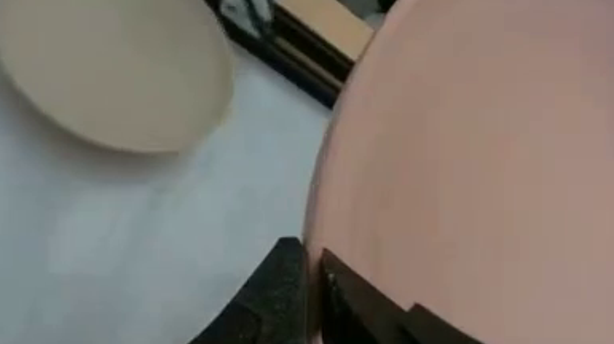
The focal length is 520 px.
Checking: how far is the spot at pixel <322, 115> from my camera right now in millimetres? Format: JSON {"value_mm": 534}
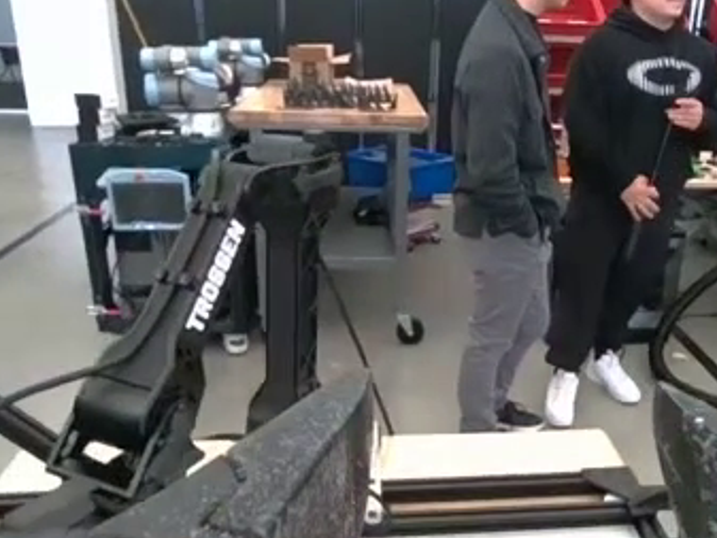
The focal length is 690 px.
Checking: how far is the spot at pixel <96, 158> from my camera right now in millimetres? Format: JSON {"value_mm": 2655}
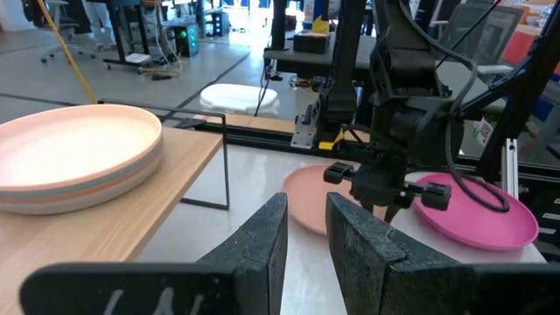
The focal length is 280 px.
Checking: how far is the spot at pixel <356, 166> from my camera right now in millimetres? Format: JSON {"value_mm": 638}
